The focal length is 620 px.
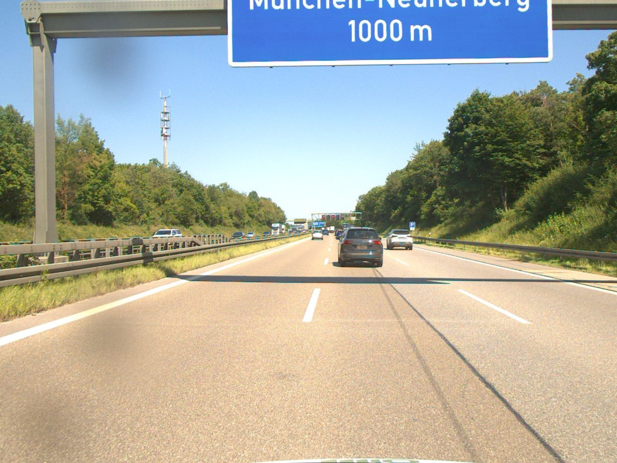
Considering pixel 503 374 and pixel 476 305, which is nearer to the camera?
pixel 503 374

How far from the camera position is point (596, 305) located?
42.3 ft

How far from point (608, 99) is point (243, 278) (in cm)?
3454

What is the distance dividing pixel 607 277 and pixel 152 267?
50.2ft

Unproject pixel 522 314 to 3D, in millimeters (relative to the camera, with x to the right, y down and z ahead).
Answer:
(3999, 1475, 11455)

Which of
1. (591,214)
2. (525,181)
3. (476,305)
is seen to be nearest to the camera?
(476,305)

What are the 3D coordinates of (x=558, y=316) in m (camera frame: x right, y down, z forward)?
(4.52, 1.48, 11.10)

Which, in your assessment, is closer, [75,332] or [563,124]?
[75,332]

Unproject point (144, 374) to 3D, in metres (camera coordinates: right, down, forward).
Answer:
(-1.73, 1.44, 6.67)

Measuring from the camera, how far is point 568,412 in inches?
206

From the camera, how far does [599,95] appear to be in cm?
4146

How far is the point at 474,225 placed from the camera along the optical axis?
72346mm

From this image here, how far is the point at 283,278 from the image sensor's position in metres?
19.7

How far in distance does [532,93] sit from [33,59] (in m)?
63.8

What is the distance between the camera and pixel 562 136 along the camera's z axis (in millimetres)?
67424

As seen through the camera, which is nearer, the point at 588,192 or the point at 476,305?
the point at 476,305

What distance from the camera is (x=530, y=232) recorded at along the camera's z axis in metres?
46.3

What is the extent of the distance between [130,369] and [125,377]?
44 cm

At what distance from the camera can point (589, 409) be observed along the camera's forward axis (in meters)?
5.36

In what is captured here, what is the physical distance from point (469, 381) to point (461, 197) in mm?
68920

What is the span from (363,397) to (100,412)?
2290 mm

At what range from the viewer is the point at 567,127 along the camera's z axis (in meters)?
72.0

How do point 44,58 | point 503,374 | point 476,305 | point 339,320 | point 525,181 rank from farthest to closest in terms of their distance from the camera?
1. point 525,181
2. point 44,58
3. point 476,305
4. point 339,320
5. point 503,374
